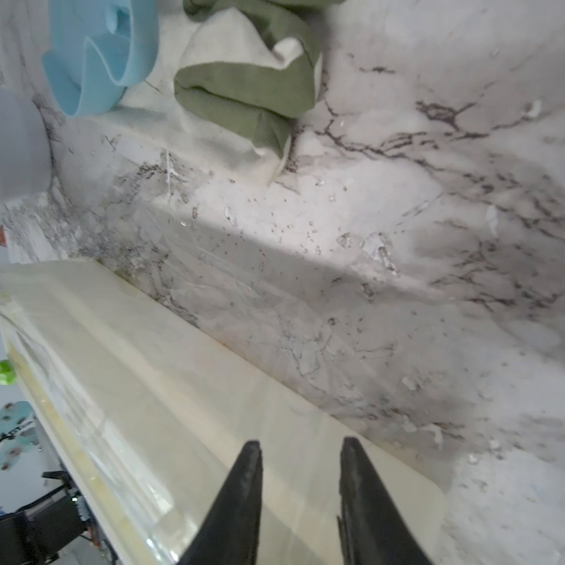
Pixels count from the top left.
Q1. How far do I need to slide sideways to line up with the plastic wrap at (162, 379)? Use millimetres.
A1. left: 65 millimeters

Q2. In the approach direction, what's the distance between the fingertips and the plastic wrap at (162, 379)? Use millimetres.
A2. 58 millimeters

